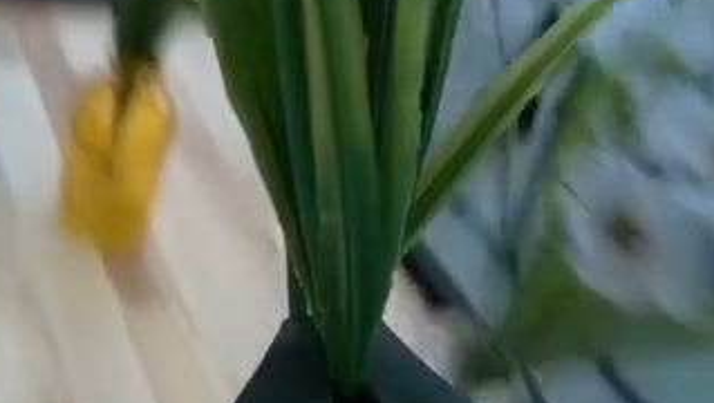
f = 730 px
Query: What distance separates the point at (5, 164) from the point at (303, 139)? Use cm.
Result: 46.1
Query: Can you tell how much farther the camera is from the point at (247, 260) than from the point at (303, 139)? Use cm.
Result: 42.2
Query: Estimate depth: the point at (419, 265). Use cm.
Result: 58.2
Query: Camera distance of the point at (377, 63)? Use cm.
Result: 9.5
